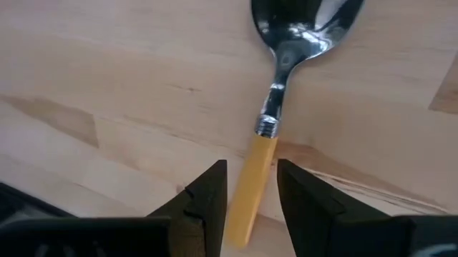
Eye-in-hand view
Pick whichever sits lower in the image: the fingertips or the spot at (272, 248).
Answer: The spot at (272, 248).
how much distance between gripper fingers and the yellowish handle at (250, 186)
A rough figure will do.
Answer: 0.03 m.
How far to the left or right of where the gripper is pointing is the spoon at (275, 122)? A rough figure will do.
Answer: Right 0.01 m.
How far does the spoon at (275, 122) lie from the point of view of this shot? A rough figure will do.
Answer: 0.12 m.
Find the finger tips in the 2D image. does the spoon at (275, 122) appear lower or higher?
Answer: Higher.
